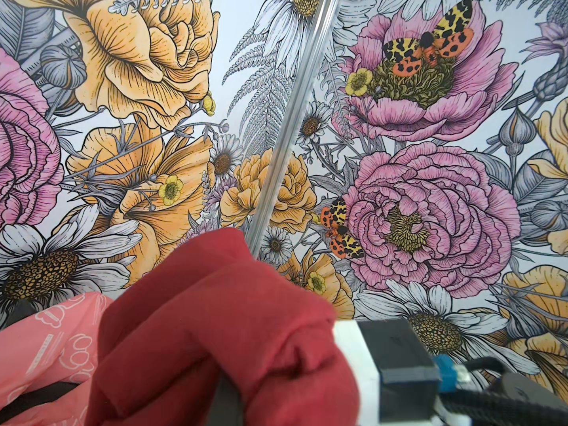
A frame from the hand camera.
camera to the surface at (x=524, y=284) distance pls
A. 1116 mm
B. 1572 mm
C. 562 mm
D. 792 mm
C
I'd like the distance from the camera to the surface at (x=567, y=359).
A. 260 mm
B. 804 mm
C. 552 mm
D. 379 mm
C
distance from camera to the surface at (x=239, y=180)?
A. 717 mm
B. 1342 mm
C. 2513 mm
A
Estimate the distance from the camera to the surface at (x=464, y=127).
A. 567 mm
B. 395 mm
A
Is the surface at (x=149, y=234) located more distant from the camera compared to the surface at (x=447, y=288)?
A. No
B. Yes
A
